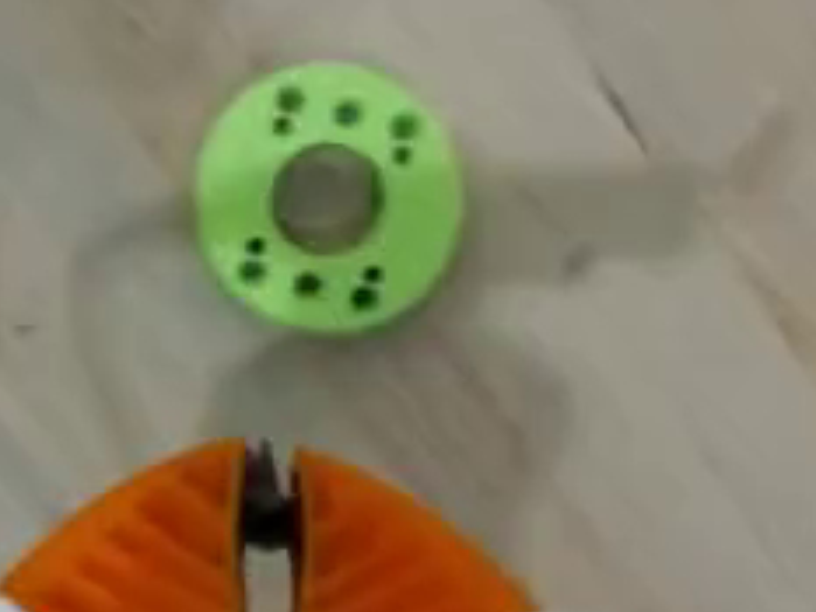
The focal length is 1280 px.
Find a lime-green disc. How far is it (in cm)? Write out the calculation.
Pixel: (330, 288)
Edge pixels: (329, 64), (329, 333)
Size in pixels = 333 - 64 = 269 px
True size ≈ 8.8 cm
Distance = focal length × true size / size in pixels = 1280 × 8.8 / 269 = 41.9 cm
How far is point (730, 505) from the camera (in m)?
0.460
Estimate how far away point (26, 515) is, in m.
0.466
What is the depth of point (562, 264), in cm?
44.4
